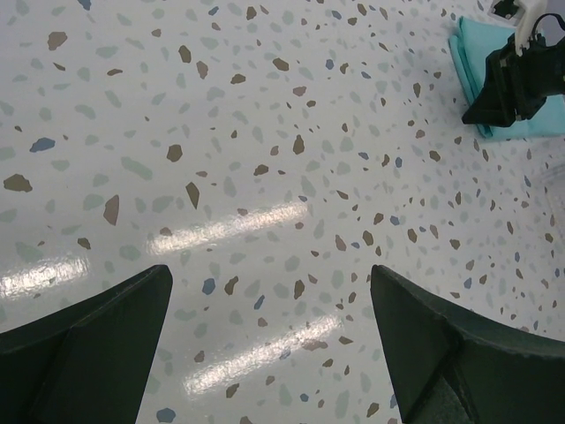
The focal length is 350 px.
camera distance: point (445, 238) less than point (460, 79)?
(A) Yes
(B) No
(A)
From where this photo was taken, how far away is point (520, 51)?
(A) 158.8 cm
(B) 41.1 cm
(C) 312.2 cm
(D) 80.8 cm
(B)
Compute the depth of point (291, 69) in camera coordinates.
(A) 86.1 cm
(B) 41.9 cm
(B)
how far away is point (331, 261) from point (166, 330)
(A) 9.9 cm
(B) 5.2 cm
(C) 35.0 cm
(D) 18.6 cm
(D)
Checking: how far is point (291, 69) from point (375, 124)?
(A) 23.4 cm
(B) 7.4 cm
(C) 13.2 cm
(C)
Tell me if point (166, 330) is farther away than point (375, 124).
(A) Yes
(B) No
(B)
